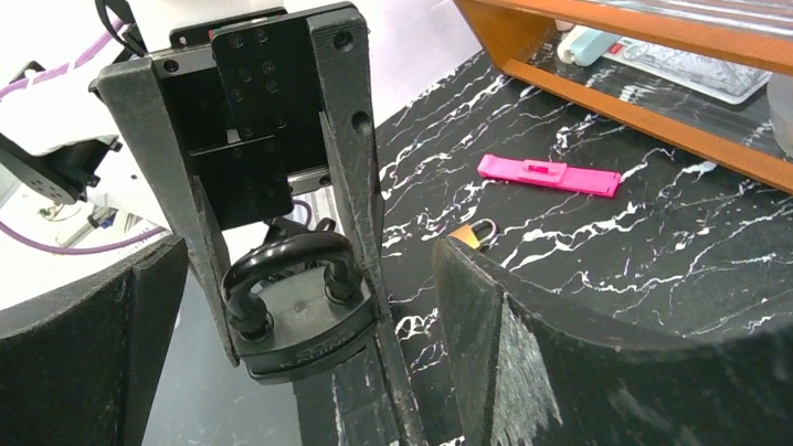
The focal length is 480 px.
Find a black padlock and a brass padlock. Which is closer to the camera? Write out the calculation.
Black padlock: pixel (302, 324), depth: about 17.1 cm
Brass padlock: pixel (486, 222), depth: about 55.3 cm
Compare the depths: 17.1 < 55.3
Closer to the camera: black padlock
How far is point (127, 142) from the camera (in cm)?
18.3
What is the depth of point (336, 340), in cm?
17.3
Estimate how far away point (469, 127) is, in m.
0.666
